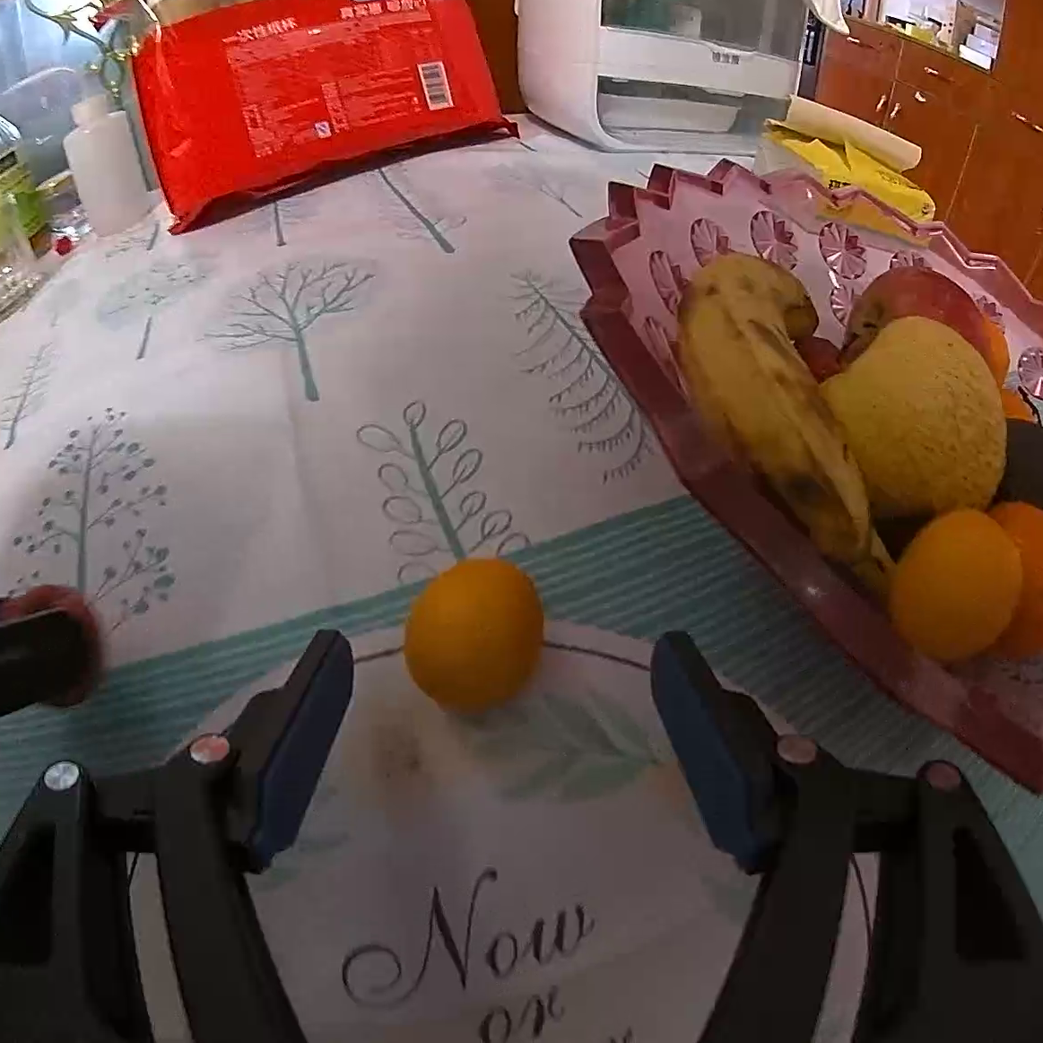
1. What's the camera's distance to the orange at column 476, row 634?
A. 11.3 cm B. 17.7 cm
A
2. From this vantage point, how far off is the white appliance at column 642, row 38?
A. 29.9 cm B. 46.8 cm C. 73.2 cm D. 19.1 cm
A
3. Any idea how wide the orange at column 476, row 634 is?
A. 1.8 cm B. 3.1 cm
B
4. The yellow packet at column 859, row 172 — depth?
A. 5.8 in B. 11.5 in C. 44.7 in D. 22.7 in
B
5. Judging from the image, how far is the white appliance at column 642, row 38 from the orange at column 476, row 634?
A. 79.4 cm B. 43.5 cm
B
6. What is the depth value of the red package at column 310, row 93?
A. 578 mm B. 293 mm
B
